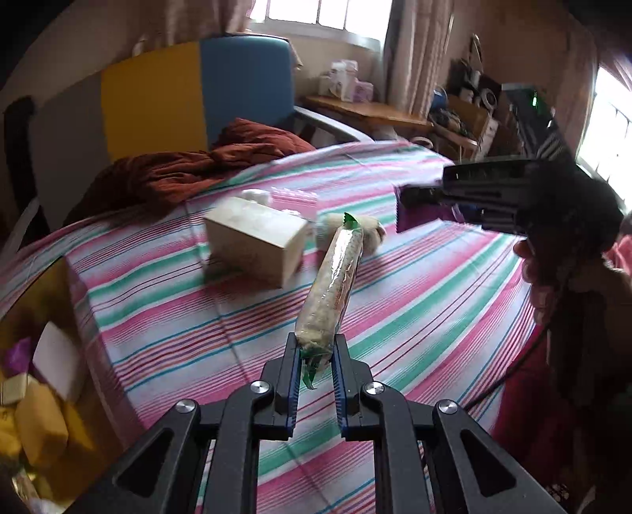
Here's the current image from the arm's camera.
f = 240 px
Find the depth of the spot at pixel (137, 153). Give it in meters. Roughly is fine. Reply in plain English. Depth: 0.60 m.
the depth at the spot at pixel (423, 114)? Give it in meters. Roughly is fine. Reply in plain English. I'd estimate 1.24 m.
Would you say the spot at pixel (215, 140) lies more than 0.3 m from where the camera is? Yes
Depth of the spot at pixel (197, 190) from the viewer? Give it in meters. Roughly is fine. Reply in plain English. About 0.30 m.
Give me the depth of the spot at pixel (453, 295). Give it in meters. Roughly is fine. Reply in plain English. Roughly 0.26 m from the viewpoint.
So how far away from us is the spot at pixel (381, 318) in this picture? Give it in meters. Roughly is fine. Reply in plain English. Maybe 0.23 m.
